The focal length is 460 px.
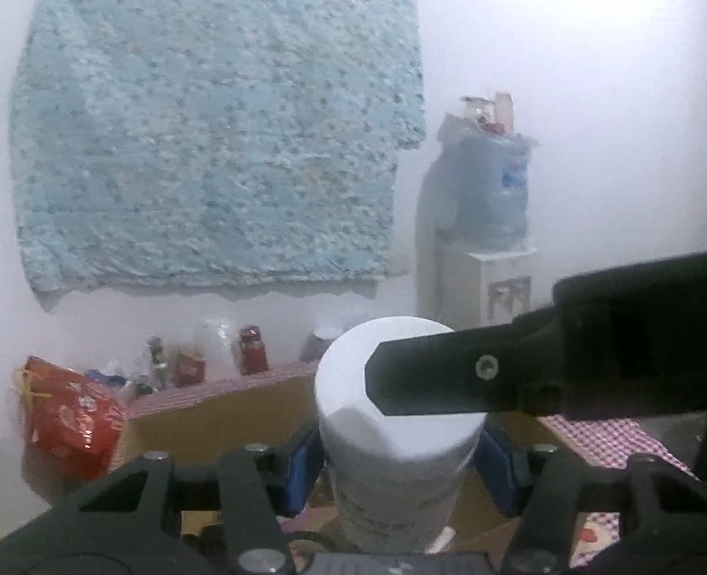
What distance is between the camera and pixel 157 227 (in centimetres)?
137.3

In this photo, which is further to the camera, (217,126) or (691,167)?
(691,167)

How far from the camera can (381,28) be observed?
142.0cm

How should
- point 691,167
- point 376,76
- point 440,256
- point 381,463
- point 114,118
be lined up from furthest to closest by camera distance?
point 691,167 > point 440,256 > point 376,76 > point 114,118 > point 381,463

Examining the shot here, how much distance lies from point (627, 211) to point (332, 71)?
5.232 feet

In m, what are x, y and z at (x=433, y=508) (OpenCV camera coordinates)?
(0.022, 0.064, 0.121)

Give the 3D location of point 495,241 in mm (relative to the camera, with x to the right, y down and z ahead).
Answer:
(489, -164, 1539)

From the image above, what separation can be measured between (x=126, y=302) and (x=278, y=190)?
0.632 meters

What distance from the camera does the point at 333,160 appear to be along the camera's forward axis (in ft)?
4.934

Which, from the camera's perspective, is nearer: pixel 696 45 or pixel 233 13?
pixel 233 13

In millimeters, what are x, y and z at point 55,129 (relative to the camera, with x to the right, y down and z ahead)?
(-953, -510, 1171)

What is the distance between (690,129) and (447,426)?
2881 millimetres

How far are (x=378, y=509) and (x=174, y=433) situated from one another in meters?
0.321

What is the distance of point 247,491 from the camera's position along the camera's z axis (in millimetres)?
82

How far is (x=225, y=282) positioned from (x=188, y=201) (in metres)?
0.301

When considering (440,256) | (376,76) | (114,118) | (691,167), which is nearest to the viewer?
(114,118)

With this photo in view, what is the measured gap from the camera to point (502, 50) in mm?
1573

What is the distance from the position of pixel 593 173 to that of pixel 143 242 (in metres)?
1.872

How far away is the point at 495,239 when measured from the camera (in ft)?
5.041

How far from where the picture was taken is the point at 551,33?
160.9 centimetres

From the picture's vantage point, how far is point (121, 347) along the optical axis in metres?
1.442

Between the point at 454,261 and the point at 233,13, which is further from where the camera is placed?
the point at 454,261

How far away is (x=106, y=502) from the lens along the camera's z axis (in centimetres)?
7.5
